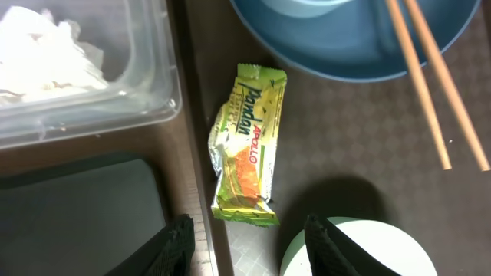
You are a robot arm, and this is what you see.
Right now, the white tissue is 0.180 m from the gripper tips.
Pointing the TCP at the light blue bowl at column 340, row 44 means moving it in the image up.
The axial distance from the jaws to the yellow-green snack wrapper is 0.119 m.
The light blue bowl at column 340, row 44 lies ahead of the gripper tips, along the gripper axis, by 0.164 m.
